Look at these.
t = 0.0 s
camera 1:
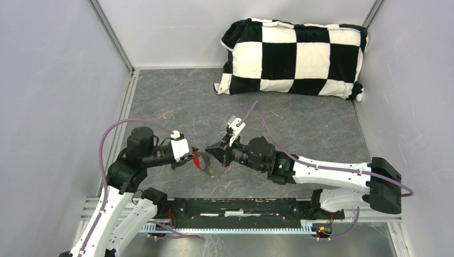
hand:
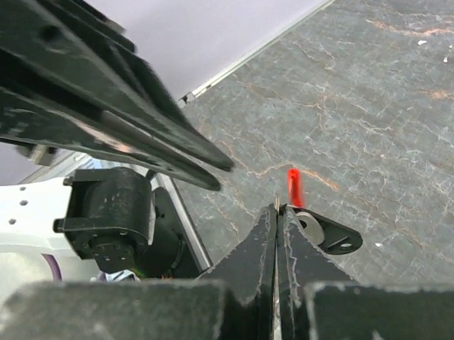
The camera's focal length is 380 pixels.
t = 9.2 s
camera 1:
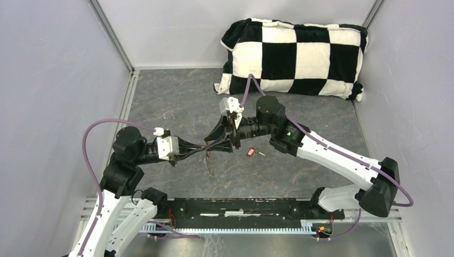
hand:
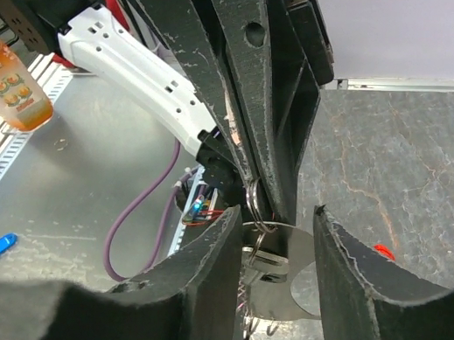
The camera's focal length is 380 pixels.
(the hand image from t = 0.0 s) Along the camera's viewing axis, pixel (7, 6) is 5 inches out.
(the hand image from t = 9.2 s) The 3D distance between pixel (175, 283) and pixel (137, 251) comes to 19 inches.
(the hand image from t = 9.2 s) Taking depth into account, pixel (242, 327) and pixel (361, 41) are 20 inches apart.
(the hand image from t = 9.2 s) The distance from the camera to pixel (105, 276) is 21 inches.
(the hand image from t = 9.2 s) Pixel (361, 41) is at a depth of 25 inches.
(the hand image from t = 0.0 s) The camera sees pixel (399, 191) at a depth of 15 inches.
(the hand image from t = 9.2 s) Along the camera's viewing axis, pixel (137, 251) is 21 inches out.
